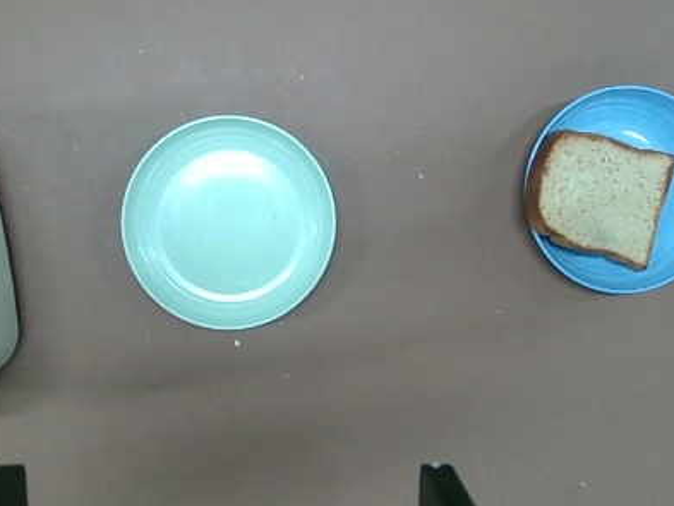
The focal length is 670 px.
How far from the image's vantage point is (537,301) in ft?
2.230

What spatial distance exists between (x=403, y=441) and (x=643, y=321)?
10.55 inches

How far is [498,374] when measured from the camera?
68.1 cm

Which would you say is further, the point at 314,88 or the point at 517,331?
the point at 517,331

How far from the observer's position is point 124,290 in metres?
0.623

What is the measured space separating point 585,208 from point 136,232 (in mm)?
417

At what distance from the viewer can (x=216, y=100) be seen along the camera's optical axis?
61.9 cm

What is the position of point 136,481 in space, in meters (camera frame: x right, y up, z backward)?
(-0.197, -0.223, -0.640)

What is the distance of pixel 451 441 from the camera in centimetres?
68.1

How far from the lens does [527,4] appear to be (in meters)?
0.653

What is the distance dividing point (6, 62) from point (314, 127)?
0.978ft

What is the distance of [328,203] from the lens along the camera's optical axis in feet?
2.039

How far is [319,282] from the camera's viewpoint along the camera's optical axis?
0.648m

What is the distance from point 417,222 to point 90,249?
0.317 m

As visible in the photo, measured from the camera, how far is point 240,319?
2.051 ft

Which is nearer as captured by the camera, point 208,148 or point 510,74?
point 208,148

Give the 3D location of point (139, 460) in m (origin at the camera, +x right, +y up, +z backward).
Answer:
(-0.193, -0.203, -0.639)

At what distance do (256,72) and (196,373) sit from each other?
295 millimetres

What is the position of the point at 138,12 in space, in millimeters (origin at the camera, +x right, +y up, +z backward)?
(-187, 226, -601)

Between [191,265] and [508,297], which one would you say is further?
[508,297]

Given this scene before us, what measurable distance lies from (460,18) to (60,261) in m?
0.449
